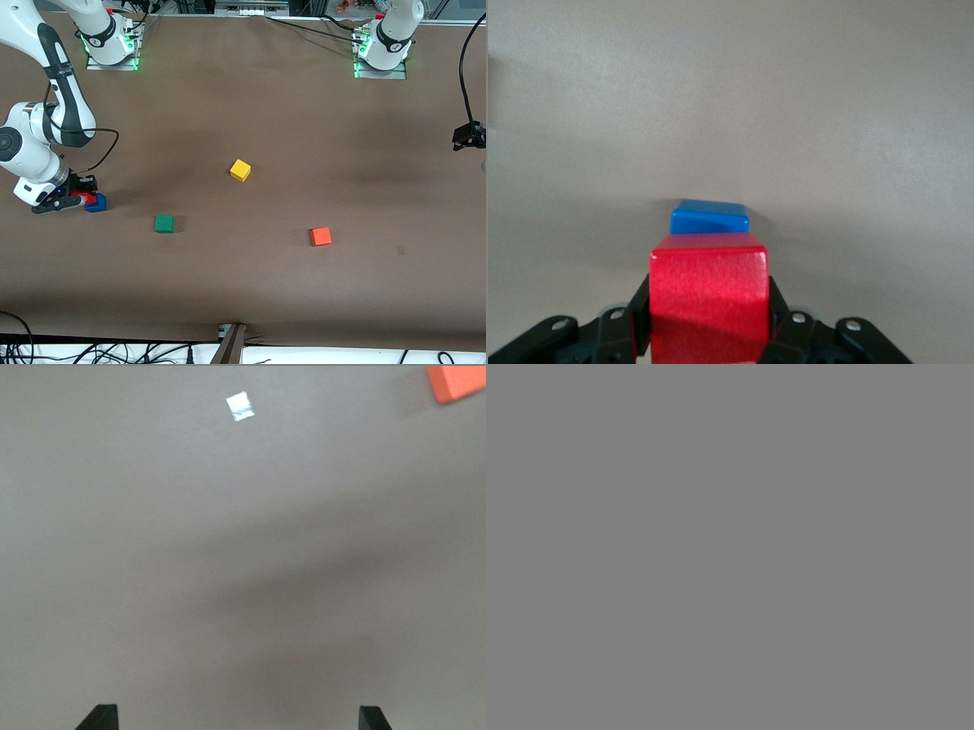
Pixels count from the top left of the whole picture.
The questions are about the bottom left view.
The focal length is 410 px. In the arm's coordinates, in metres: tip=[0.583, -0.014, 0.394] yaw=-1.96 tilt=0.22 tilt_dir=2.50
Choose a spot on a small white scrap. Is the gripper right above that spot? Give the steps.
Small white scrap: at (239, 406)
Going straight down, the gripper lands at: (274, 517)
Gap right in the image ~ -0.042 m
Gap up in the image ~ 0.142 m
Image right, in the arm's axes = (cos(yaw), sin(yaw)) = (cos(-1.96), sin(-1.96)) = (-0.379, -0.925)
Image up, in the arm's axes = (-sin(yaw), cos(yaw)) = (0.925, -0.379)
Move = gap right * image right + gap up * image up = -0.042 * (-0.379, -0.925) + 0.142 * (0.925, -0.379) = (0.147, -0.015) m
Goal = tip + move = (0.583, -0.014) + (0.147, -0.015) = (0.730, -0.029) m
Length of the move = sqrt(0.147**2 + (-0.015)**2) = 0.148 m
Lined up (within 0.02 m)? 0.148 >= 0.02, so no
